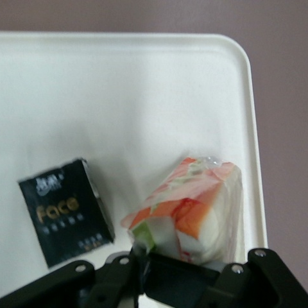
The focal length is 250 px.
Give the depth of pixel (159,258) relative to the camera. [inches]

4.4in

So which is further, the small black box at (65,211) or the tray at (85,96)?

the tray

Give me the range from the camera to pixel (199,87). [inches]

9.6in

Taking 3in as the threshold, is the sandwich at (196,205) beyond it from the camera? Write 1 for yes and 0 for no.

1

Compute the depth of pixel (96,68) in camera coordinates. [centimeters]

24.0cm

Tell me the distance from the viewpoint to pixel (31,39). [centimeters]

23.8cm

